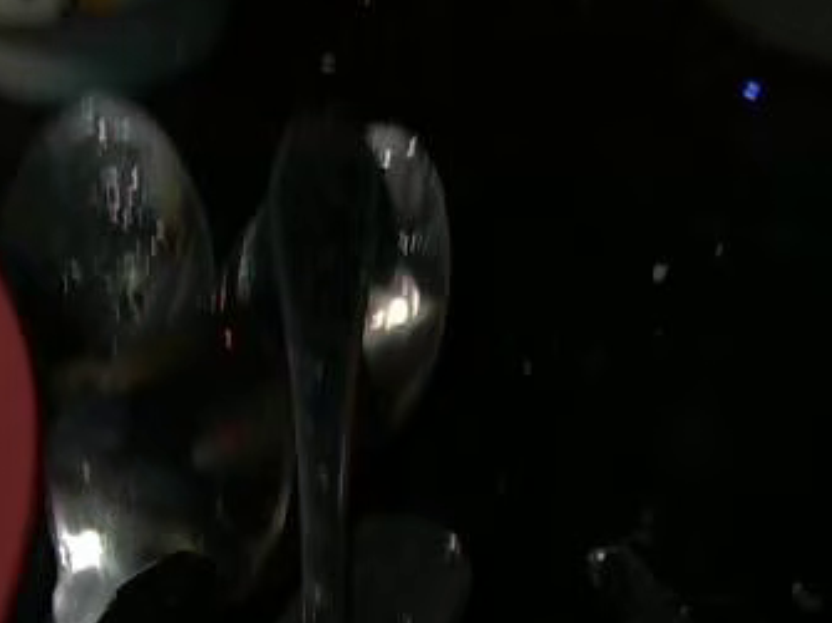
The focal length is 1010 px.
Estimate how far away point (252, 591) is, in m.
0.12
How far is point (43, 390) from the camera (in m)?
0.13
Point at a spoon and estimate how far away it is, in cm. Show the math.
Location: (105, 244)
Edges: (6, 258), (195, 189)
Span in pixels = √((195 - 6)² + (258 - 189)²) = 201 px
True span ≈ 2.9 cm
Depth = focal length · true span / span in pixels = 1010 · 2.9 / 201 = 14.6 cm
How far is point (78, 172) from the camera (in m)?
0.15
